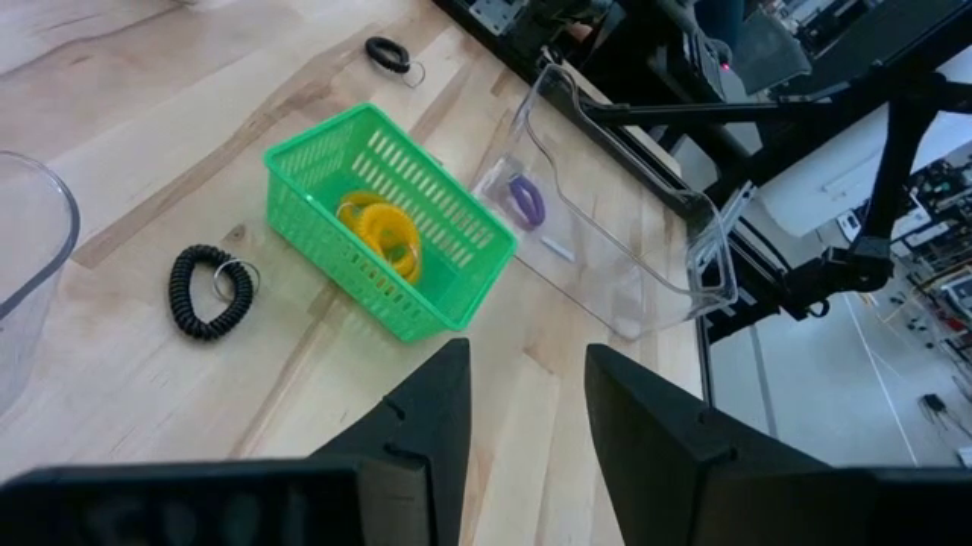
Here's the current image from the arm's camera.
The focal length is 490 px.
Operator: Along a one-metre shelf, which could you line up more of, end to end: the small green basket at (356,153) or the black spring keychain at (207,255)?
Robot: the black spring keychain
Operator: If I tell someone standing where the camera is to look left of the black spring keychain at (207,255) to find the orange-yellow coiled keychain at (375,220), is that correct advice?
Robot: no
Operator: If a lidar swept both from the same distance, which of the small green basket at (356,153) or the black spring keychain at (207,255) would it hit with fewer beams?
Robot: the black spring keychain
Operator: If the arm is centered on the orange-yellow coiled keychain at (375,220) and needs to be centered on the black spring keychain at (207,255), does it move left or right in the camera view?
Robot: left
